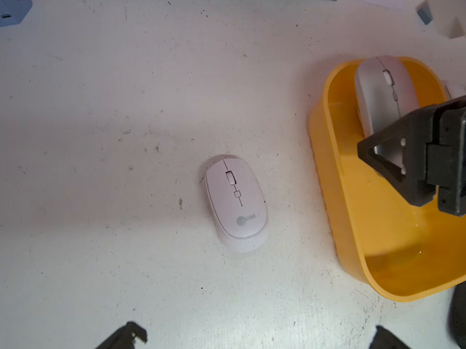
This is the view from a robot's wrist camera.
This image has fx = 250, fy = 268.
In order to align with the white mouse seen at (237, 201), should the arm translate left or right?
left

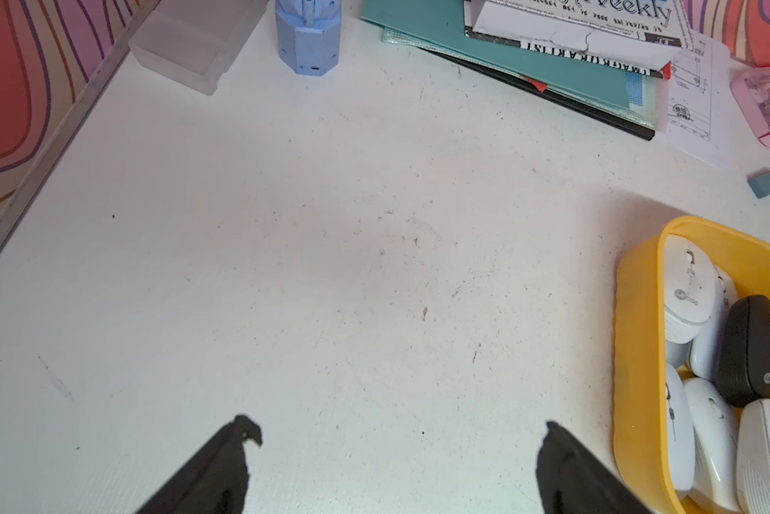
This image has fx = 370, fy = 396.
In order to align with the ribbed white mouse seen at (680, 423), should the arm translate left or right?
right

